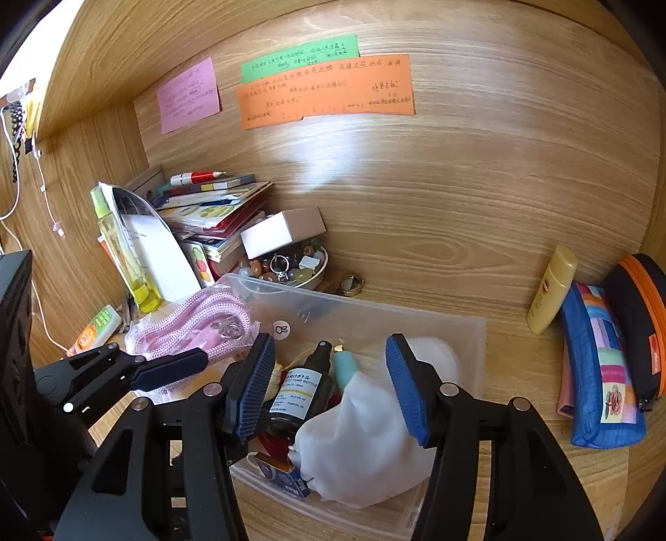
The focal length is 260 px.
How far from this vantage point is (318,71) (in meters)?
0.198

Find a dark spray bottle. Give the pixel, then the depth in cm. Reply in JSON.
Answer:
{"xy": [298, 395], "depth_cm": 15.9}

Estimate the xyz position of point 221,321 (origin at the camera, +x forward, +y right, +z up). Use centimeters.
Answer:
(19.2, -8.7, -3.6)

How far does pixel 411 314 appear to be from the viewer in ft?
0.606

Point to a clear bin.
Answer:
(470, 333)

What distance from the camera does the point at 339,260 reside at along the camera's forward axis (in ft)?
1.096

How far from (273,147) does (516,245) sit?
0.301 m

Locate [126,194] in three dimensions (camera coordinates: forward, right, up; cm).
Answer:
(18.9, -20.4, 8.2)

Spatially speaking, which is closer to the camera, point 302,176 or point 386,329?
point 386,329

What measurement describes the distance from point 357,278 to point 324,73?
0.812 feet

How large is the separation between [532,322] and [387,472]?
0.244 metres

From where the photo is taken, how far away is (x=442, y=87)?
6.63 inches

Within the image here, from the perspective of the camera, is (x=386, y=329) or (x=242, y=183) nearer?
(x=386, y=329)

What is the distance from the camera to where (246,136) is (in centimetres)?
27.8

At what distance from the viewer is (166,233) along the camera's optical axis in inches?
9.52

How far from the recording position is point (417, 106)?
0.626 ft

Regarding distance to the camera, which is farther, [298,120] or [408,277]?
[408,277]

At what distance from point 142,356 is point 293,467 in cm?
11.8

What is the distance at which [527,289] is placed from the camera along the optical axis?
244 mm
